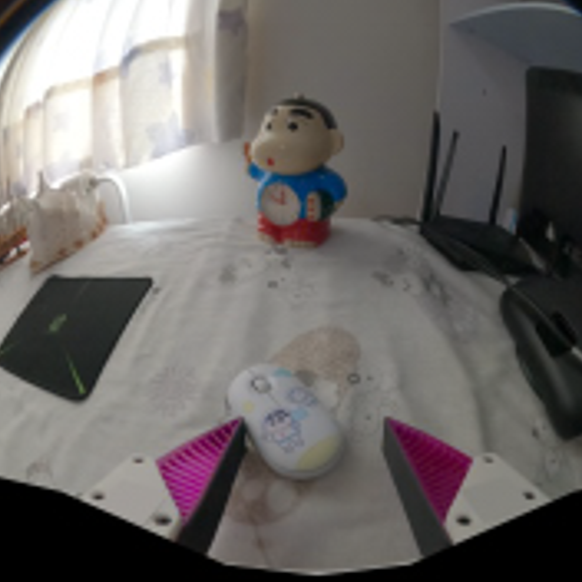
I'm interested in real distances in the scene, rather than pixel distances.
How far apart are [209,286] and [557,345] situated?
402mm

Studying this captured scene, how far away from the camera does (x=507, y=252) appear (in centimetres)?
38.8

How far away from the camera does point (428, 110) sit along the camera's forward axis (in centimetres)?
56.1

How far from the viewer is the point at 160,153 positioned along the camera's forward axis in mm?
583

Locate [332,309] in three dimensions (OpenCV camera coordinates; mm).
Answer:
(45, 20, 317)

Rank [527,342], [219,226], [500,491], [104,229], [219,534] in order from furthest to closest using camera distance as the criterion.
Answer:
[104,229], [219,226], [527,342], [219,534], [500,491]

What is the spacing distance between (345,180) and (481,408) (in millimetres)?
640

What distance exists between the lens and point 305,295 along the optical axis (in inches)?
13.17

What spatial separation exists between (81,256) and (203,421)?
0.446 meters

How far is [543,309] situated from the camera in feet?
0.730

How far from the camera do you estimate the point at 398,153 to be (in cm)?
64.3

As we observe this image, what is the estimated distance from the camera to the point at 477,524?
0.155 feet

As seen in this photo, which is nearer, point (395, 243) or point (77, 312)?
point (77, 312)

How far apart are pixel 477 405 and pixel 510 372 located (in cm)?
7.3

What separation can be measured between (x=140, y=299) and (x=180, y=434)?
19.9cm

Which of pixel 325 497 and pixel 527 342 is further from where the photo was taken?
pixel 527 342

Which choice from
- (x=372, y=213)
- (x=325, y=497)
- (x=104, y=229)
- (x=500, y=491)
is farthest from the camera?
(x=372, y=213)

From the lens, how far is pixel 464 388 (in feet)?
0.733

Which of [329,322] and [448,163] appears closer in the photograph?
[329,322]

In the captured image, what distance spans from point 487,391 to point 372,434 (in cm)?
13.0

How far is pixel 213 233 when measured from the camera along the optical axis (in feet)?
1.556

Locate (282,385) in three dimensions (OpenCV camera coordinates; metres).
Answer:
(-0.007, 0.073, 0.217)

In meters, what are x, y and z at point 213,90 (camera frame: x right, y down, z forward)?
(-0.183, -0.447, 0.509)
